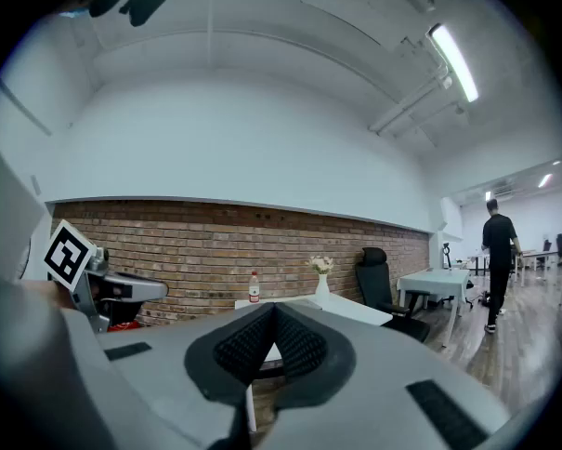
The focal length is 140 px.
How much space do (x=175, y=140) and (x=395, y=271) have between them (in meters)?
2.553

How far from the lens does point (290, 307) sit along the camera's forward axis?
0.322 ft

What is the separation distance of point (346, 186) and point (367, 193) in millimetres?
284

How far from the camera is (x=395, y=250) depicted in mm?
1460

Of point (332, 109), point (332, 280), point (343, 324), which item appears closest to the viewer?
point (343, 324)

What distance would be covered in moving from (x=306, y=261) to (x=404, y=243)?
1566 millimetres

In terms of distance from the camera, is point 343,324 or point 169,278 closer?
point 343,324

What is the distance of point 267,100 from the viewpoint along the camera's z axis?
107.7 cm

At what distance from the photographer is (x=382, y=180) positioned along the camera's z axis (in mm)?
1381

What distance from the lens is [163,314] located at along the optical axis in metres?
0.692

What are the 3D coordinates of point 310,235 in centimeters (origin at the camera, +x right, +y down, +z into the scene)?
(24.3, 8.7, 113.0)

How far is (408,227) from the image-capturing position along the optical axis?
4.784 feet

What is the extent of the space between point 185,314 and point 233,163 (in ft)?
3.617

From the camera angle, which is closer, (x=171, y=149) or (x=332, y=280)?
(x=171, y=149)

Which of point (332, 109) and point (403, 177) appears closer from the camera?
point (332, 109)

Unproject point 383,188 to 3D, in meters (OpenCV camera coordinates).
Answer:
(1.147, -0.417, 1.362)

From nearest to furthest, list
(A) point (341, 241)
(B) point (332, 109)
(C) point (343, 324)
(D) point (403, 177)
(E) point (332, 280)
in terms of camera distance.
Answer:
(C) point (343, 324) < (E) point (332, 280) < (A) point (341, 241) < (B) point (332, 109) < (D) point (403, 177)

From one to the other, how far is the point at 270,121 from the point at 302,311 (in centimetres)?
135.5

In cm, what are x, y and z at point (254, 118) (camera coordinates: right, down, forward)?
(-22.1, -89.1, 100.7)

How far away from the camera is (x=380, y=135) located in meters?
1.581

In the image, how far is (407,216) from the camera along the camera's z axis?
1.453 m

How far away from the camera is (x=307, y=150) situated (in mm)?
1113

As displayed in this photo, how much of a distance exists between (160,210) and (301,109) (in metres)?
1.551
